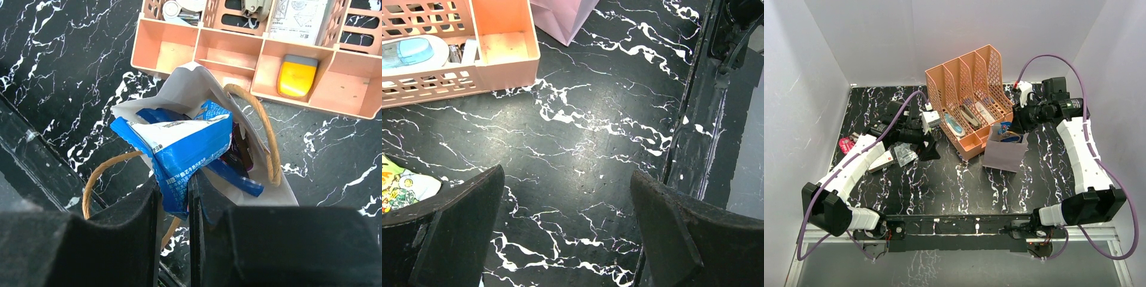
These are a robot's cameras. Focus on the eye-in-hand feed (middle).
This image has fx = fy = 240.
1. Give the lateral move that would center the gripper on the green-yellow packet near x=403, y=185.
20.2 cm to the left
2. What's the range from the camera to the green-yellow packet near x=403, y=185?
About 28.5 cm
